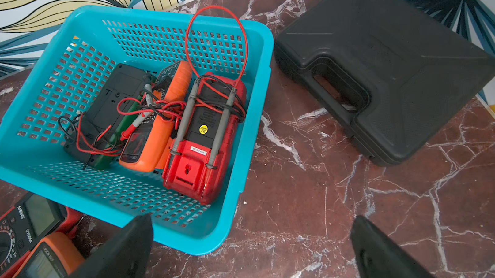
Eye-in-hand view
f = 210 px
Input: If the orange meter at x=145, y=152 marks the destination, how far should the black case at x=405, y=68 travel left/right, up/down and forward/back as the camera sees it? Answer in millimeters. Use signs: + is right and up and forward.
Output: -343, -104, 6
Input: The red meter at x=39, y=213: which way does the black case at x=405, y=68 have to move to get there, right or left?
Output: left
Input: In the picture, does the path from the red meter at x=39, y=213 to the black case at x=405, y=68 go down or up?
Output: up
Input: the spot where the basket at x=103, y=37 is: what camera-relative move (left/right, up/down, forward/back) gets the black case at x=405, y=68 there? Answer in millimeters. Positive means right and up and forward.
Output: -473, 72, 110
